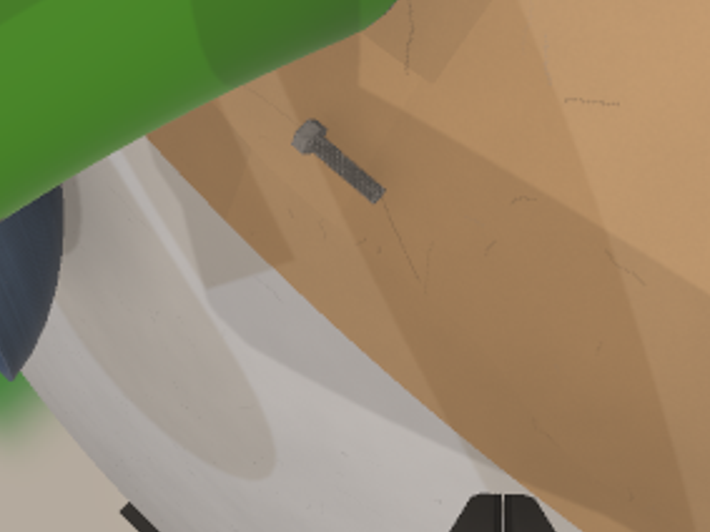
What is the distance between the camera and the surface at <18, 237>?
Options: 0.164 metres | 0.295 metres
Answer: 0.164 metres
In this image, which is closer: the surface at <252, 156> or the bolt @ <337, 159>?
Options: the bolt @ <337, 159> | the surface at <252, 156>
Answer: the bolt @ <337, 159>
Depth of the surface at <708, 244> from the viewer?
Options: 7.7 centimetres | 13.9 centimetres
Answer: 7.7 centimetres
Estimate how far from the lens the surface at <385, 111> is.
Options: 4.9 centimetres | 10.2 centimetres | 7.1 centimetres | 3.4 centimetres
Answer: 10.2 centimetres
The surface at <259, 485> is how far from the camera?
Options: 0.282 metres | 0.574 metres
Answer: 0.282 metres
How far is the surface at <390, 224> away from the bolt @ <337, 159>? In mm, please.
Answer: 17 millimetres
